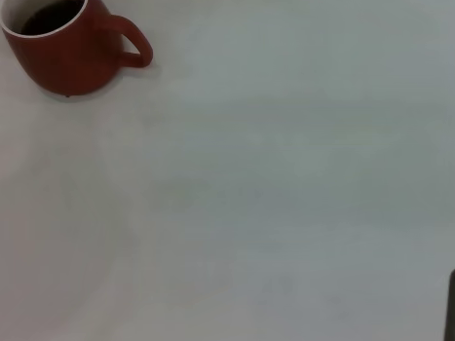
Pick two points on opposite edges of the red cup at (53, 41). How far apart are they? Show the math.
True size ≈ 8.9 cm
Endpoints: (20, 62), (107, 9)
Size in the image = sqrt((107 - 20)^2 + (62 - 9)^2) = 102 px
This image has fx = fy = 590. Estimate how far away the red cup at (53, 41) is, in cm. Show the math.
Distance from the camera = focal length * true size / size in the image = 590 * 8.9 / 102 = 51.5 cm
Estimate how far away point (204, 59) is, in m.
0.584
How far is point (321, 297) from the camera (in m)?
0.469
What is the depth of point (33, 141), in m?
0.544
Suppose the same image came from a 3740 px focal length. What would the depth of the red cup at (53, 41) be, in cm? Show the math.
Distance from the camera = focal length * true size / size in the image = 3740 * 8.9 / 102 = 326.3 cm
